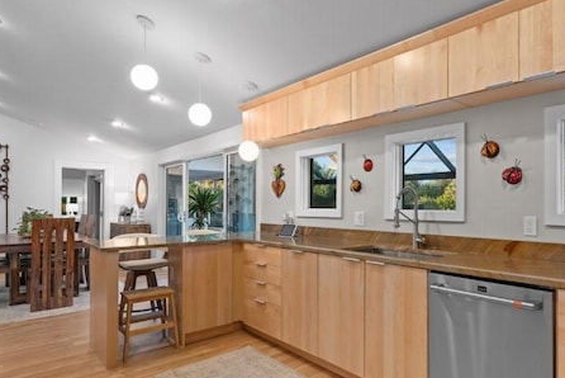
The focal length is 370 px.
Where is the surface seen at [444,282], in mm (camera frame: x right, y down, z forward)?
(849, 488, 1838)

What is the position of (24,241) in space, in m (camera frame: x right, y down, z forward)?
(-3.17, 0.67, 5.07)

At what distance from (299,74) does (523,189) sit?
83.1 inches

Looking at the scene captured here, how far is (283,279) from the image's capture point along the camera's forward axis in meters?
3.03

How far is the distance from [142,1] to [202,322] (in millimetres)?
2686

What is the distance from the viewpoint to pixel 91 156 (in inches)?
336

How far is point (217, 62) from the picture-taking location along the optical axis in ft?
12.2

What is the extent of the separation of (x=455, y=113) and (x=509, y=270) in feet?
4.26

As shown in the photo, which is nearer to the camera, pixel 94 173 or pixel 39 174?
pixel 39 174

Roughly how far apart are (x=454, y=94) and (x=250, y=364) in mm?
2391

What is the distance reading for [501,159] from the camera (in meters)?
2.23

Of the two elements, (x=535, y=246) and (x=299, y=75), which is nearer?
(x=535, y=246)

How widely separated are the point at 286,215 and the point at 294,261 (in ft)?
3.70

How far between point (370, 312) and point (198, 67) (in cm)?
295

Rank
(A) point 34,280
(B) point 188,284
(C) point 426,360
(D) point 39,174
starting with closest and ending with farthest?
(C) point 426,360 < (B) point 188,284 < (A) point 34,280 < (D) point 39,174

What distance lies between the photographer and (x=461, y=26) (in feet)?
7.07

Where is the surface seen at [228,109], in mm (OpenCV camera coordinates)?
(-634, -972, 4747)

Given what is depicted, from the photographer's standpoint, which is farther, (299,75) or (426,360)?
(299,75)

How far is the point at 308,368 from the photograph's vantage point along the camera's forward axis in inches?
108

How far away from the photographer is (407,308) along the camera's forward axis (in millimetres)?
2033

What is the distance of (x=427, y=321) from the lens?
1925 millimetres

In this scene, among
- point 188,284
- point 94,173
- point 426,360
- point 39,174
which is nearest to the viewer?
point 426,360

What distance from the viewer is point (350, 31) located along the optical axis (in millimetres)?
2657
